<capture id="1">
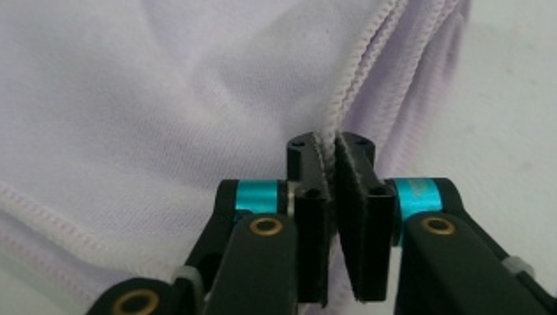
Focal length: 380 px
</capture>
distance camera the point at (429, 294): About 6.1cm from the camera.
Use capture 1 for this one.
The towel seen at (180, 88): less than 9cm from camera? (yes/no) no
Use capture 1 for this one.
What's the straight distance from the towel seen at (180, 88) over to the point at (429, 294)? That's roughly 14.1cm.
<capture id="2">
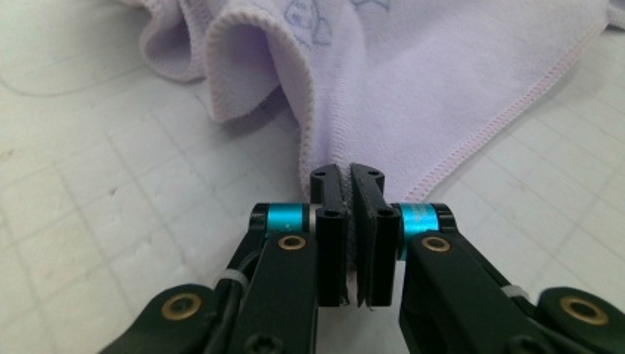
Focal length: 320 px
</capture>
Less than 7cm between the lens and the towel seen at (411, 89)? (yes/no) no
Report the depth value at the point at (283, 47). About 9.5cm from the camera.
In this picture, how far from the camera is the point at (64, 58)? 14.8cm.
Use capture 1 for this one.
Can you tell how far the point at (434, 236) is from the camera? It's 6.7cm away.
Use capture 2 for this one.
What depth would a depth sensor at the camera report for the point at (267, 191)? It's 11.8cm away.
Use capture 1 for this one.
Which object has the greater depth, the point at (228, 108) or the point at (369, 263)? I'd go with the point at (228, 108).
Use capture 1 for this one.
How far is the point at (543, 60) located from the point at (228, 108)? About 15.0cm apart.
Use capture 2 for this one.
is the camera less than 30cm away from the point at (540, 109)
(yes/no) yes
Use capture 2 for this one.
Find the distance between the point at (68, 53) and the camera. Looks like 15.0cm.
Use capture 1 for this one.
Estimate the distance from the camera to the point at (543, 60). The camera is 17.7cm from the point at (543, 60).
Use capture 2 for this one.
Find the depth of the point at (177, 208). About 11.2cm.
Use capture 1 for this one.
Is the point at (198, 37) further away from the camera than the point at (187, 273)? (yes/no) yes
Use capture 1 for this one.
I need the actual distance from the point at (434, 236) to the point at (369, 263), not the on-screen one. Around 1.8cm.
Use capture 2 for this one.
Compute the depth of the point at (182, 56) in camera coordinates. 14.9cm or so.
